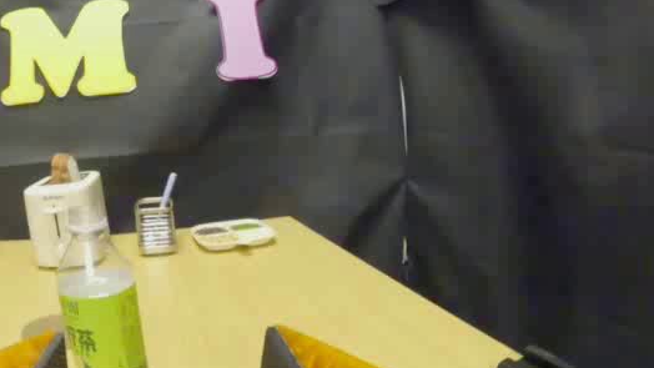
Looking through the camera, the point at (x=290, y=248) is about 0.744 meters away.
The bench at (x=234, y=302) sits 0.515 meters from the camera.
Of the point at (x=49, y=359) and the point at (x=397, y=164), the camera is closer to the point at (x=49, y=359).
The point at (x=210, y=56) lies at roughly 0.924 meters from the camera.
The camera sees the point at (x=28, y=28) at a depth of 0.707 meters.
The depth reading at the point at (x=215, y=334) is 0.423 meters.
